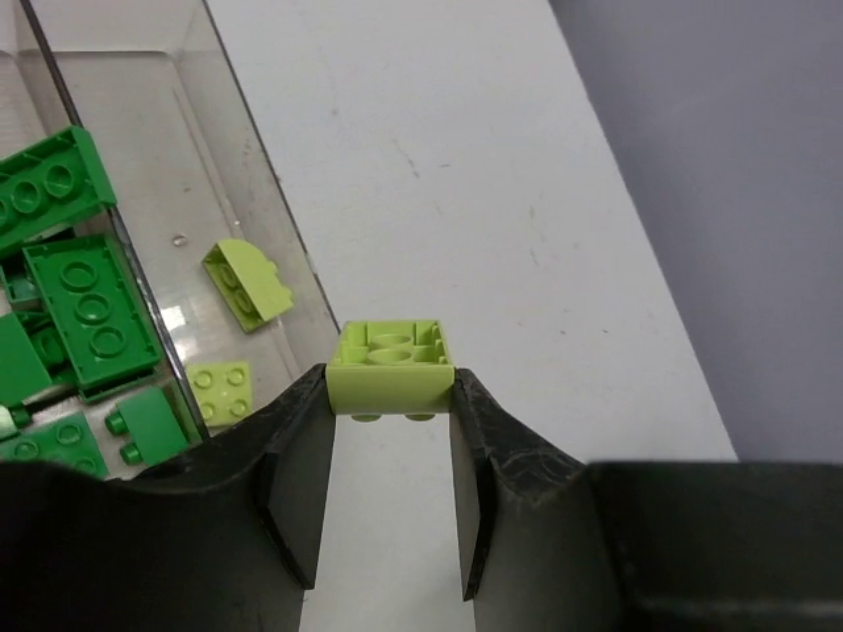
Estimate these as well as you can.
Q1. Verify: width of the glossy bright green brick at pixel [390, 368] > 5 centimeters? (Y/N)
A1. N

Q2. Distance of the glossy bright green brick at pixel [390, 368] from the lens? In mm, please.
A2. 129 millimeters

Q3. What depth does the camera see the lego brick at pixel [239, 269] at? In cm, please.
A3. 26.6 centimeters

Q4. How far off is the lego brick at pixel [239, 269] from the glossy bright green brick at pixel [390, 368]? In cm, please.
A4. 16.5 centimeters

